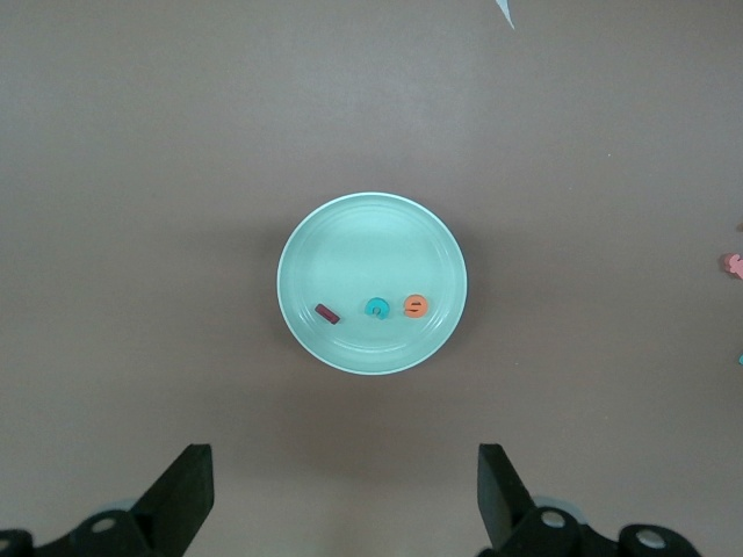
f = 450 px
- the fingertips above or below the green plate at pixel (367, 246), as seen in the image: below
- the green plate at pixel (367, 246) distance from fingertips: 329 millimeters
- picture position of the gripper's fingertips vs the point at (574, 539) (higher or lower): higher
